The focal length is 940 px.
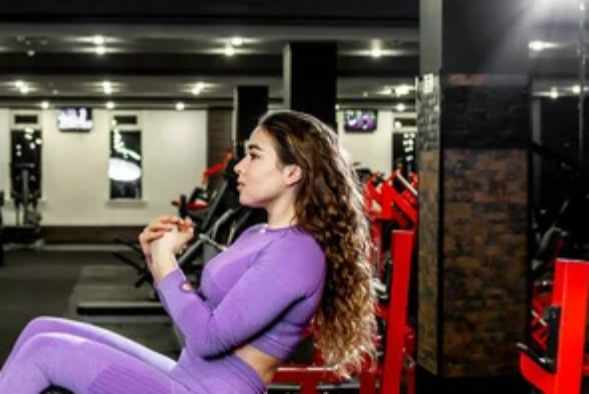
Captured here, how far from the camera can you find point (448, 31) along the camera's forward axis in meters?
5.29

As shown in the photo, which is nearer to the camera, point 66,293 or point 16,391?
point 16,391

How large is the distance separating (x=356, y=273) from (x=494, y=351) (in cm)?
319

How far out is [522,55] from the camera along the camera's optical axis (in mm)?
5361

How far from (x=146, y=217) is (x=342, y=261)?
58.9ft

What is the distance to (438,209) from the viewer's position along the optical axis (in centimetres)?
526

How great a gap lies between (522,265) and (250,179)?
338 centimetres

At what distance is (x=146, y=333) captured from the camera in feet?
26.1

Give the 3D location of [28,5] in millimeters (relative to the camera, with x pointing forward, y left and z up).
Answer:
(7466, 2159, 1563)

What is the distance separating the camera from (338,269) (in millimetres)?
2312

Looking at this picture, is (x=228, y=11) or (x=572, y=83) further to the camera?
(x=572, y=83)

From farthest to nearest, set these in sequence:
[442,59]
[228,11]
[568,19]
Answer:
[568,19] → [228,11] → [442,59]

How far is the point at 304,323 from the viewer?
2.28 meters

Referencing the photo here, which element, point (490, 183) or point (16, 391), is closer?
point (16, 391)

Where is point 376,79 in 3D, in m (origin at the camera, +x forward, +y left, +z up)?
(13.36, -1.13, 1.65)

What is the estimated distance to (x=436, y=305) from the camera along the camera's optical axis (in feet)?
17.3

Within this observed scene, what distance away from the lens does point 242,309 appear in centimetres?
213

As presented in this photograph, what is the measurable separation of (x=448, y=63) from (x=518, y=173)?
719 mm

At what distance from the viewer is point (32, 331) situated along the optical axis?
2290 mm

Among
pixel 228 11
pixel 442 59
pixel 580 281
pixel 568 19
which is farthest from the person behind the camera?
pixel 568 19

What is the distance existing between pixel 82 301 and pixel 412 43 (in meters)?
4.80

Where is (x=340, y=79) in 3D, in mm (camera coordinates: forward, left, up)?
(13392, -636, 1662)

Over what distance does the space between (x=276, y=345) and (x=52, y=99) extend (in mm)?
17162
